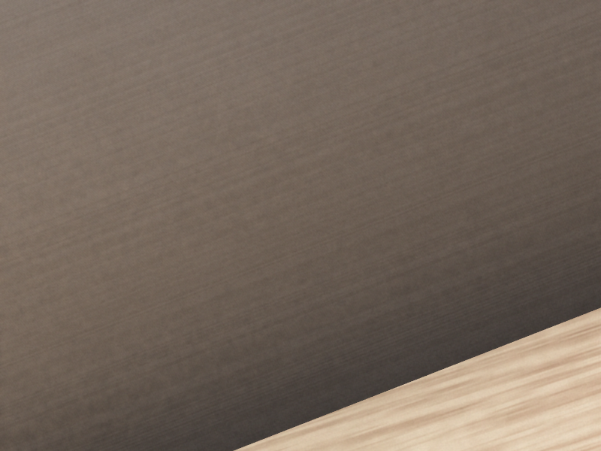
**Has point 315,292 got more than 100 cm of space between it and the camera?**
no

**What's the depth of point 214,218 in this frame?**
It's 55.9 cm away.

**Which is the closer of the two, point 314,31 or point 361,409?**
The nearer one is point 314,31.

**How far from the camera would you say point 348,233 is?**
Somewhere near 57.5 cm.

